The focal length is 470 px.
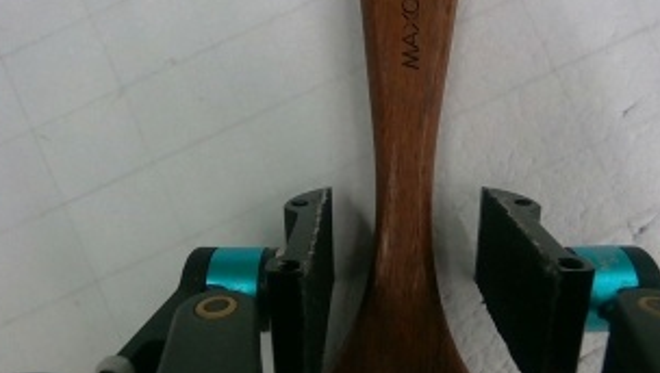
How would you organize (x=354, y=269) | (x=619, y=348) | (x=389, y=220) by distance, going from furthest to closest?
(x=354, y=269) > (x=389, y=220) > (x=619, y=348)

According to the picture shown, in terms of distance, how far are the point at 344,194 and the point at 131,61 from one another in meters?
0.060

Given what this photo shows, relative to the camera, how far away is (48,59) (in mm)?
119

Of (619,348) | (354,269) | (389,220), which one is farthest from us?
(354,269)

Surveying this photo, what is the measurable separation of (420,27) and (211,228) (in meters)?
0.064

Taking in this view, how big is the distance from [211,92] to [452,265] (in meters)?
0.070

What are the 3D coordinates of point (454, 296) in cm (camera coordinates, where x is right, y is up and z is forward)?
(2.9, -2.5, 10.6)

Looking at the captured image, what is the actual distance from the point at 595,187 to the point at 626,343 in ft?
0.188

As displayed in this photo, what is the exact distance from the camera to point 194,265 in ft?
0.247

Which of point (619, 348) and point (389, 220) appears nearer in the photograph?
point (619, 348)

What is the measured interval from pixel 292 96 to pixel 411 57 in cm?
3.4

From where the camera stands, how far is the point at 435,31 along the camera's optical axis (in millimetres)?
89

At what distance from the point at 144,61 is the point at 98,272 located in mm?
51

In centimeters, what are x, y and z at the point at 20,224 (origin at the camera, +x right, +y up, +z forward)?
(-7.3, -0.9, 11.6)

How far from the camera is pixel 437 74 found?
0.089 metres

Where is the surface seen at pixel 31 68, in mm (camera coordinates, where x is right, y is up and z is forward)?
(-72, 28, 119)

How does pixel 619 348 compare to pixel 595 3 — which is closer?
pixel 619 348

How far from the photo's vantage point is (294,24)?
115 mm

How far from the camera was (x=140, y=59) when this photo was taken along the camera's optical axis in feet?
0.384

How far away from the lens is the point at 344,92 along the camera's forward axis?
0.113 metres

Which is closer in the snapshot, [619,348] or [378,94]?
[619,348]

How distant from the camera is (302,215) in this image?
0.271 ft

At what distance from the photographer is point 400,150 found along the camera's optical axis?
89mm
